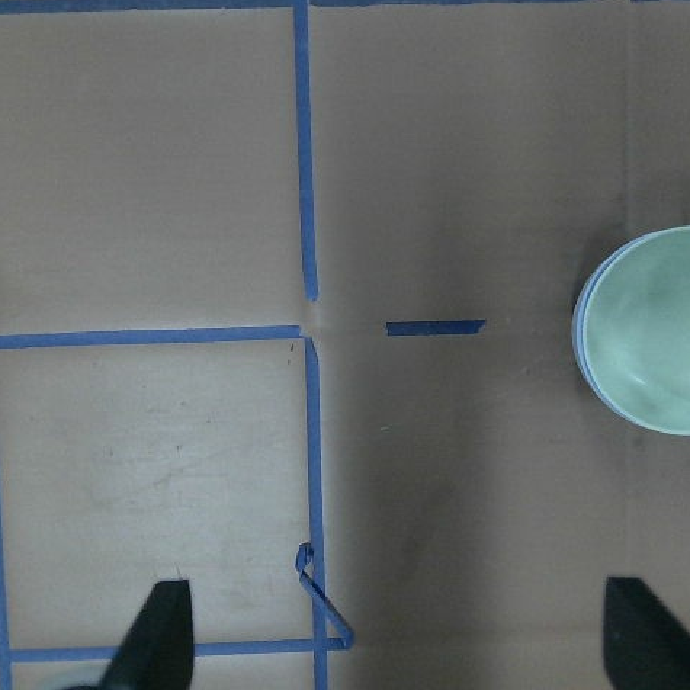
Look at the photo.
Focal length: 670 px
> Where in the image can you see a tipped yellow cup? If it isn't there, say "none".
none
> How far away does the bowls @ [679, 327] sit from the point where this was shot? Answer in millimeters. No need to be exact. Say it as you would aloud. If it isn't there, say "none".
Four hundred eighty-one millimetres
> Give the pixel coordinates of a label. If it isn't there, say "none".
none
